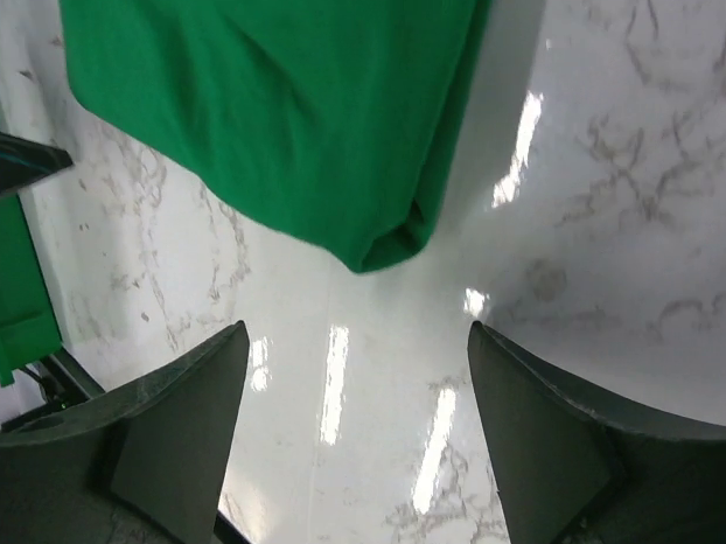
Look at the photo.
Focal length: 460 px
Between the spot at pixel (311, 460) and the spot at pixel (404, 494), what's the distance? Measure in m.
0.061 metres
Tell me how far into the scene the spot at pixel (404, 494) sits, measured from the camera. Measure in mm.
204 millimetres
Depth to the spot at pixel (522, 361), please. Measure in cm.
10.8 centimetres
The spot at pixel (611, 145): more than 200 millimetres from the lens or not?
no
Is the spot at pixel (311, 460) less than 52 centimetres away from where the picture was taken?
yes
